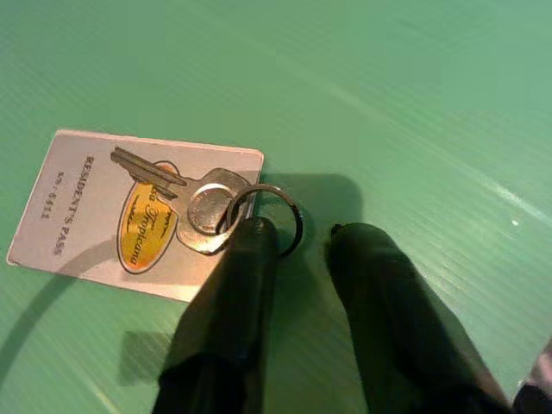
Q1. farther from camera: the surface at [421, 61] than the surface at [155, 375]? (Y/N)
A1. Y

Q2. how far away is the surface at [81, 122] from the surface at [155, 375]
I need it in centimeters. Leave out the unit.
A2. 10.8

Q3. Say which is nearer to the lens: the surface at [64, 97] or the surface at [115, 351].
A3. surface at [115, 351]

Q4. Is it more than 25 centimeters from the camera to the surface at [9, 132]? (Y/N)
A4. N

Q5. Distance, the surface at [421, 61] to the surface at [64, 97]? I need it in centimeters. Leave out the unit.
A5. 15.4

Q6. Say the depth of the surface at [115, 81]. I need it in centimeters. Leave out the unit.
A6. 15.6

